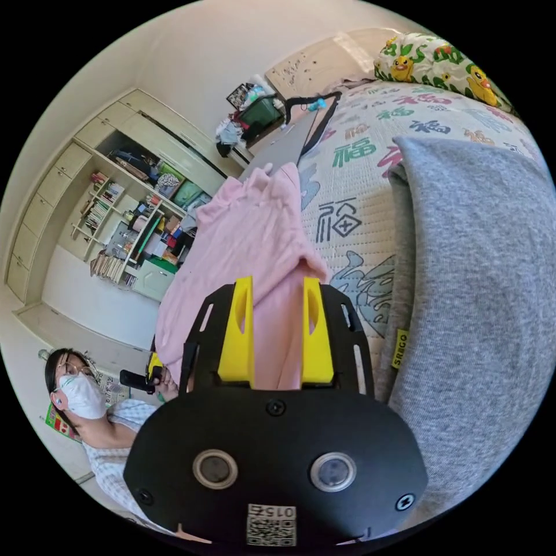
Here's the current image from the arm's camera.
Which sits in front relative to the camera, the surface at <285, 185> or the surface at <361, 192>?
The surface at <361, 192>
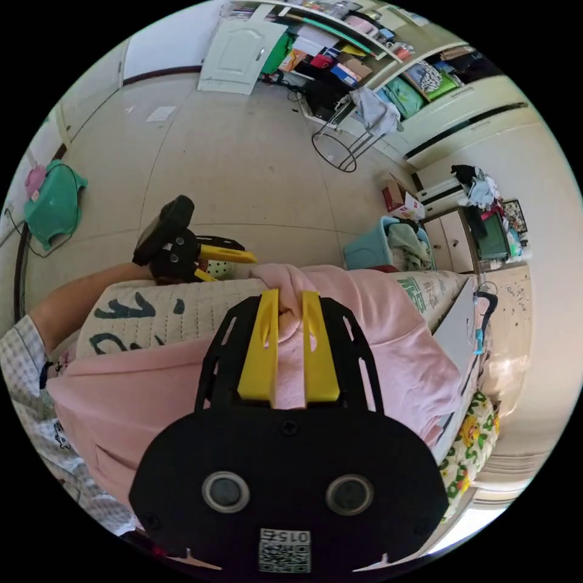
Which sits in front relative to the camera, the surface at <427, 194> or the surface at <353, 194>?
The surface at <353, 194>
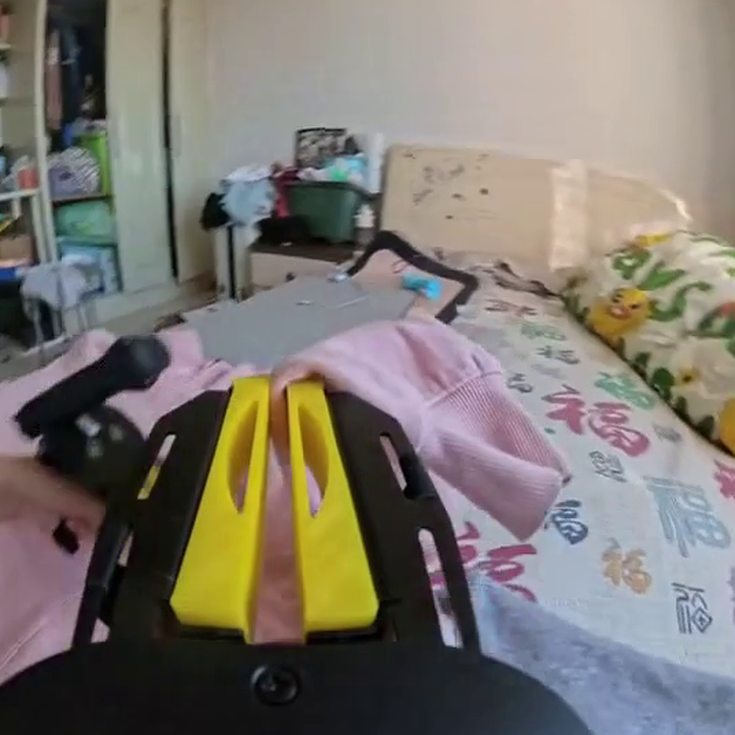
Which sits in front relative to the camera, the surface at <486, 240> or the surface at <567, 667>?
The surface at <567, 667>
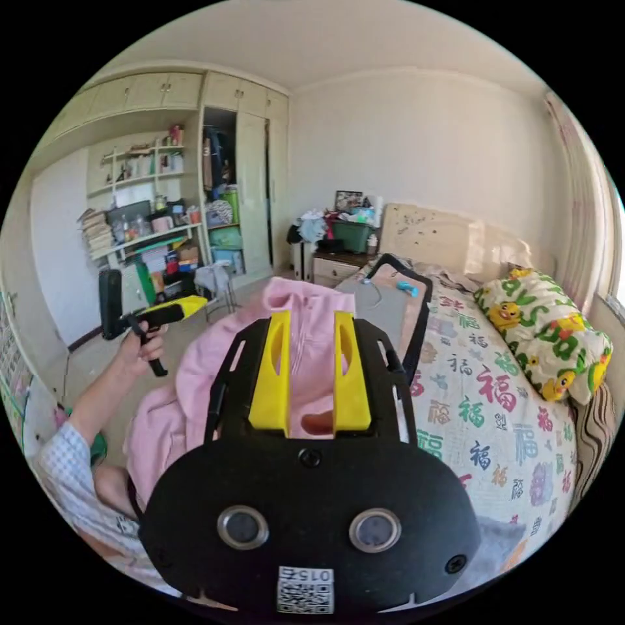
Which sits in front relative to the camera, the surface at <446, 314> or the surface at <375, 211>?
The surface at <446, 314>
